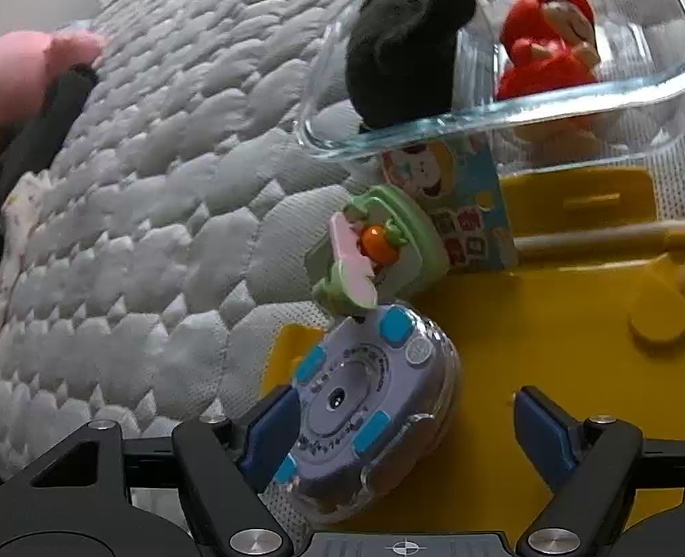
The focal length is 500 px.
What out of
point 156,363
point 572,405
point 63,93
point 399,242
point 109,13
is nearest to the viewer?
point 572,405

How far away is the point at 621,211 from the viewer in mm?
172

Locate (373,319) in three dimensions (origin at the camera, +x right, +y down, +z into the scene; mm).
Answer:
(11, 15, 181)

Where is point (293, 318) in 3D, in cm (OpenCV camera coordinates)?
(-2.5, 2.0, 25.5)

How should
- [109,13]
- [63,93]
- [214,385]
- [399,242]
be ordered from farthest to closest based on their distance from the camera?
[109,13], [63,93], [214,385], [399,242]

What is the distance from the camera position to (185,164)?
39.8cm

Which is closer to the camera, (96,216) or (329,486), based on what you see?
(329,486)

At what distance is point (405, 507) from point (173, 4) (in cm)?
79.6

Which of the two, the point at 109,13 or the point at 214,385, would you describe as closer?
the point at 214,385

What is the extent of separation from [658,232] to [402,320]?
0.329 feet

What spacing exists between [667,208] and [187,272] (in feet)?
0.928

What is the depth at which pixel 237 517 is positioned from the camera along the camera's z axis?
0.065 meters

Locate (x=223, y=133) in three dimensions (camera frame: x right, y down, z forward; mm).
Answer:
(-97, -115, 389)

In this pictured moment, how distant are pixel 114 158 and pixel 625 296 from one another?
20.05 inches

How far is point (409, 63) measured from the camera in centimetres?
20.2

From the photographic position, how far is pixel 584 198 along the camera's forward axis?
177mm

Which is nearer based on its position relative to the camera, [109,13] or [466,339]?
[466,339]

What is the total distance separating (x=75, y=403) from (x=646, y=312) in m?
0.386

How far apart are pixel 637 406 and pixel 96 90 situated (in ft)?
2.733

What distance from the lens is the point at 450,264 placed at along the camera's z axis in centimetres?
20.7

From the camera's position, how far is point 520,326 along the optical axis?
0.596ft

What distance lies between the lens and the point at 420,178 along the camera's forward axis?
0.201 m

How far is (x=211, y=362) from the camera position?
0.277 metres
